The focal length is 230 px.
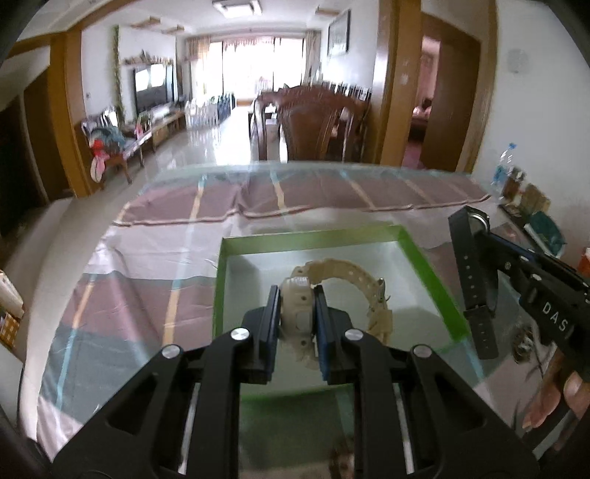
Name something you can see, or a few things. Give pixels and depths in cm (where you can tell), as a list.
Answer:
- black watch [476,280]
- green-rimmed white box [428,273]: 27.1 cm
- small round ornament [526,343]
- cream watch [332,291]: 30.5 cm

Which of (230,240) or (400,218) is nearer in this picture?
(230,240)

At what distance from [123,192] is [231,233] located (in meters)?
2.549

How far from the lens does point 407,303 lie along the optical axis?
29.9 cm

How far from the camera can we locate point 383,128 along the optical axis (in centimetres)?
196.1

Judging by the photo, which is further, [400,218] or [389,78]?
[389,78]

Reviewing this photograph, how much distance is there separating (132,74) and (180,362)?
177.54 inches

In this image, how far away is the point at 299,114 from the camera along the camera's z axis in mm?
858

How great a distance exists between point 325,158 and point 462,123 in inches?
98.45

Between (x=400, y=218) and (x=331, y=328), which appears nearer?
(x=331, y=328)

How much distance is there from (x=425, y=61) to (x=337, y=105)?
206.28 inches

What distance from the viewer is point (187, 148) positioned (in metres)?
3.098

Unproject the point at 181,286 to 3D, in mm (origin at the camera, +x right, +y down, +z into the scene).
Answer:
(-177, 82, 315)

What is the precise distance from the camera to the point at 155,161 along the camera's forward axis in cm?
271.1

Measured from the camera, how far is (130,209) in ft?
1.518

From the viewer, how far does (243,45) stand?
155.69 inches

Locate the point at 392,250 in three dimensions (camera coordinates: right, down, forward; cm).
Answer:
(16.0, 2.7, 35.3)

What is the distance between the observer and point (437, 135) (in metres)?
2.545
